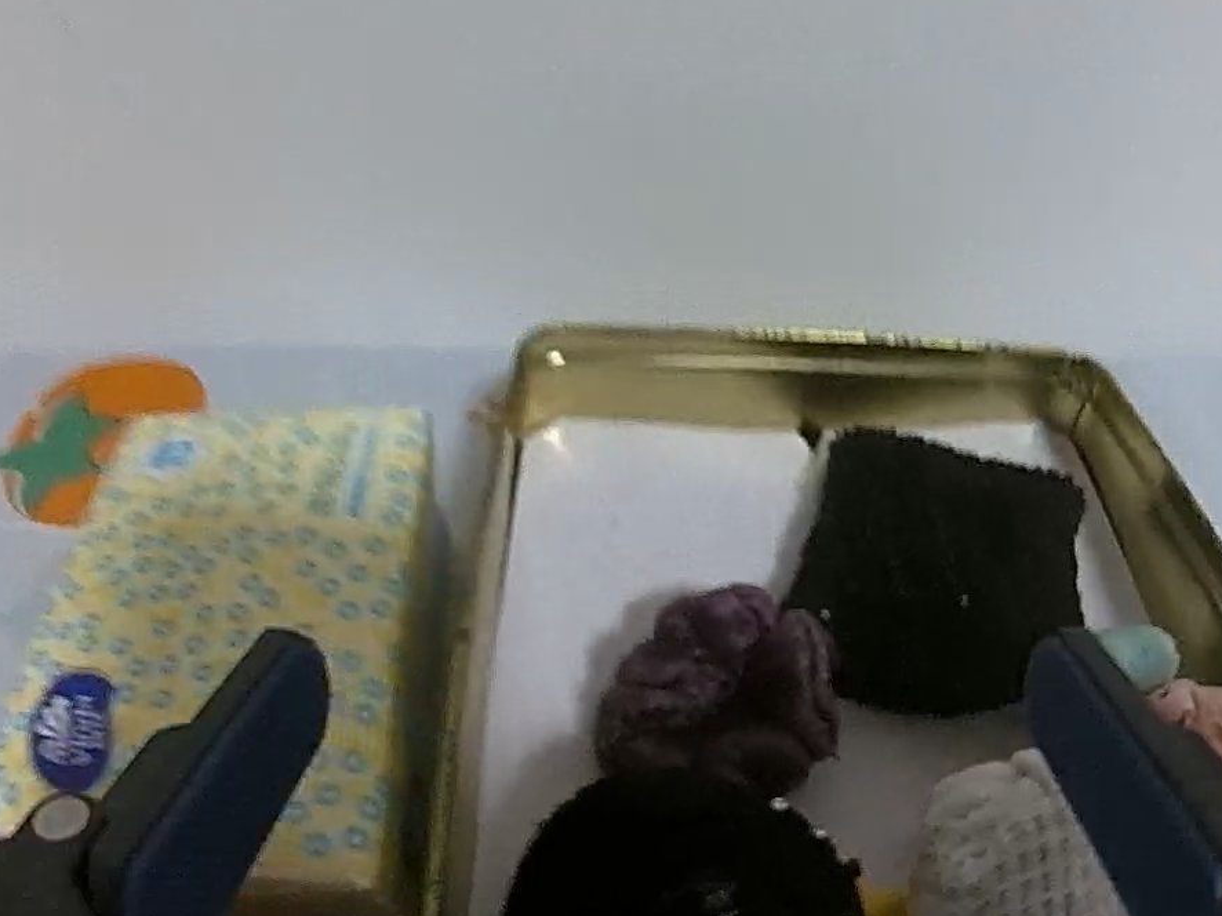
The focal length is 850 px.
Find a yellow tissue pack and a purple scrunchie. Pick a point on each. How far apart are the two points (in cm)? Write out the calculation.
Yellow tissue pack: pixel (242, 599), depth: about 16.4 cm
Purple scrunchie: pixel (712, 689), depth: about 18.0 cm
Offset in the image plane: about 10.4 cm
Depth offset = 18.0 - 16.4 = 1.6 cm
Straight-line distance = sqrt(offset in the image plane^2 + depth offset^2) = sqrt(10.4^2 + 1.6^2) = 10.5 cm
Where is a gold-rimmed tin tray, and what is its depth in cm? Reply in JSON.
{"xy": [1153, 501], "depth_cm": 23.3}
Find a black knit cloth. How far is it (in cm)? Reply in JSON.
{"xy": [939, 573], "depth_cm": 21.5}
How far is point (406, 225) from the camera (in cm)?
29.2
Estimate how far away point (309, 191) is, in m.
0.28
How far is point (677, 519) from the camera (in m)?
0.25
